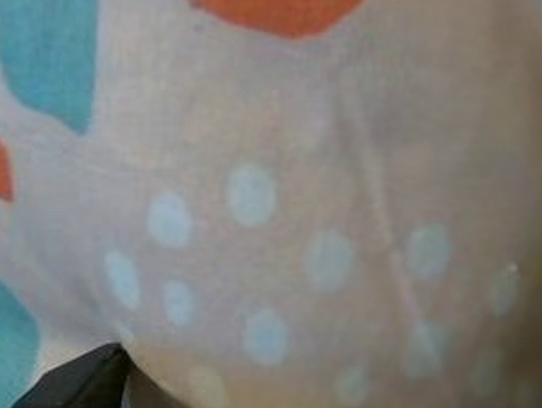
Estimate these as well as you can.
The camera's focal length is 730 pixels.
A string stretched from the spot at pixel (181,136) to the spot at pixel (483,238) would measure 3 centimetres.
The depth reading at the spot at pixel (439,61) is 7 centimetres.
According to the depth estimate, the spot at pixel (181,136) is 8 centimetres from the camera.
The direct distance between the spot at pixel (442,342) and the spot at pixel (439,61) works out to 3 centimetres.
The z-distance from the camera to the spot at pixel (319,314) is 8 centimetres.
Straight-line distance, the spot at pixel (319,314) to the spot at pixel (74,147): 4 centimetres.
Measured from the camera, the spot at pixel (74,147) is 9 centimetres away.
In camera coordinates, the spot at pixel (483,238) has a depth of 8 centimetres.
